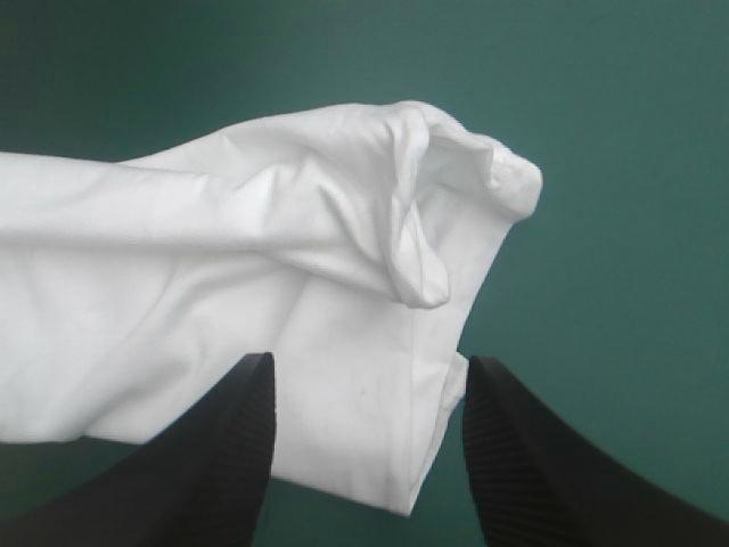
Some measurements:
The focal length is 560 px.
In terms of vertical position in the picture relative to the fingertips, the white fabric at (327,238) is further up.
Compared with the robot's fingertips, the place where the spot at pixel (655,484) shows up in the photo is lower.
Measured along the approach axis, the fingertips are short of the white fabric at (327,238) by 10.3 centimeters.
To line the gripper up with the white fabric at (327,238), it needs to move 1.5 centimeters to the left.
